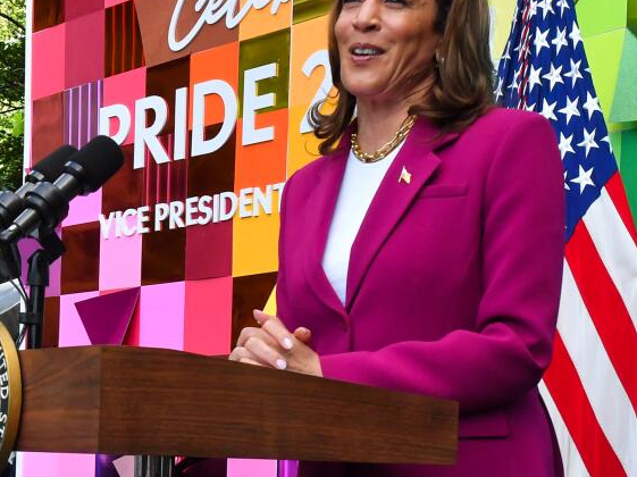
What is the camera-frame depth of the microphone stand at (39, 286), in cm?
233.0
